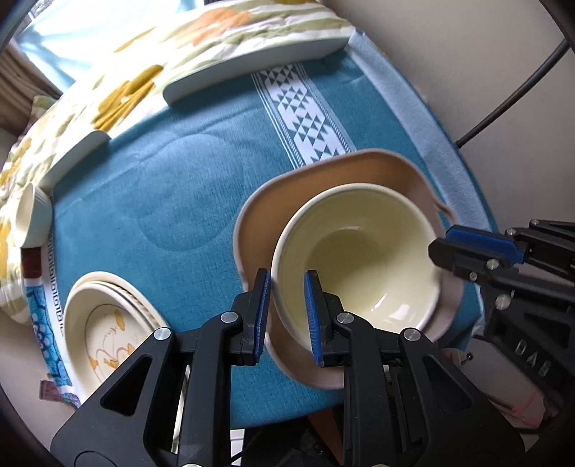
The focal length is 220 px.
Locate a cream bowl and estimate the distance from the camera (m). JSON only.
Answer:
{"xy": [359, 259], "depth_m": 0.143}

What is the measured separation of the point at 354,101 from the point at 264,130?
11.8cm

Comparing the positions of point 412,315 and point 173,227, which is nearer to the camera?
point 412,315

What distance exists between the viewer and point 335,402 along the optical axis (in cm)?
14.6

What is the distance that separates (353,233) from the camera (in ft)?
0.47

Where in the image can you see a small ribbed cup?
(30, 219)

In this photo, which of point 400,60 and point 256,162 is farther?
point 400,60

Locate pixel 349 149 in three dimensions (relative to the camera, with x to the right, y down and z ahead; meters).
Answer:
(0.064, -0.073, 0.216)

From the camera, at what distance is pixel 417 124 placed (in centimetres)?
19.2

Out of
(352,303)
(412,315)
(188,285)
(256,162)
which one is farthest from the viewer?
(256,162)

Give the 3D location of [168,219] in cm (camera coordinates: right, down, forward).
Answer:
(-12.1, -0.1, 20.1)

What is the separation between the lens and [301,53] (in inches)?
9.60

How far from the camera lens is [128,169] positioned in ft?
0.73

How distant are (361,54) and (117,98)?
700mm

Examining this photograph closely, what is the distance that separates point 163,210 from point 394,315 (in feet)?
0.74

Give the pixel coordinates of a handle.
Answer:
(444, 211)

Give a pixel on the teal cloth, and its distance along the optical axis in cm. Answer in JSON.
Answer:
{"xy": [161, 179], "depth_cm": 21.5}

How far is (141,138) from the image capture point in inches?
9.20

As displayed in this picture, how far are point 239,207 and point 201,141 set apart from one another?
9.6 centimetres

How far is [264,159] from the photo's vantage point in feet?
0.71

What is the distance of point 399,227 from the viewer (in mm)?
133
